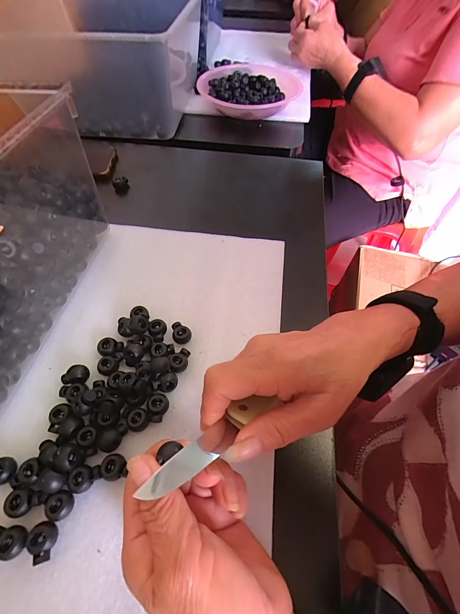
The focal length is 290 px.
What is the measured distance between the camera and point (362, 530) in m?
0.310

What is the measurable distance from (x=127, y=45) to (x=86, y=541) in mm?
648

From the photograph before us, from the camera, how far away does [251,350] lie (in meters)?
0.204

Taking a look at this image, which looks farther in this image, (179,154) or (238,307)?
(179,154)

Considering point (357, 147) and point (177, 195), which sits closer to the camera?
point (177, 195)

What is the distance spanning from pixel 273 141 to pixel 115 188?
14.10 inches

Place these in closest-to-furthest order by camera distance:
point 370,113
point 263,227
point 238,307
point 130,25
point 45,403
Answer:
1. point 45,403
2. point 238,307
3. point 263,227
4. point 130,25
5. point 370,113

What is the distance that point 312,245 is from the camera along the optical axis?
19.04 inches

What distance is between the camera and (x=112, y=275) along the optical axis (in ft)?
1.179

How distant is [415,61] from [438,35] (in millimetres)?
62

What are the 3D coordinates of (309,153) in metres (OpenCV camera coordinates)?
(0.407, -0.788, 1.479)

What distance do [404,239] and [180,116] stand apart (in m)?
0.941

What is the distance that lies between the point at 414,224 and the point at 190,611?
1.245 meters

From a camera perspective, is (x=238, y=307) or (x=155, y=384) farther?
(x=238, y=307)

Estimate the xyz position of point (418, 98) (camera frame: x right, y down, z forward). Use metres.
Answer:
(0.472, -0.522, 0.719)

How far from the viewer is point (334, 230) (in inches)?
36.98

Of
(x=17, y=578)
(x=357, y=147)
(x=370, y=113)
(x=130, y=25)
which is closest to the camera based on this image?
(x=17, y=578)

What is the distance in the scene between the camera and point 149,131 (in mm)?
620

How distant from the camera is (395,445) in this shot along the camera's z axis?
339mm

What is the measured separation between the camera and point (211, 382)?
18.3 cm

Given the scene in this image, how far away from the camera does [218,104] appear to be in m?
0.648

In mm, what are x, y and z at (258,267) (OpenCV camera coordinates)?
(37, -52, 375)

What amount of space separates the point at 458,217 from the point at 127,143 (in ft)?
5.878
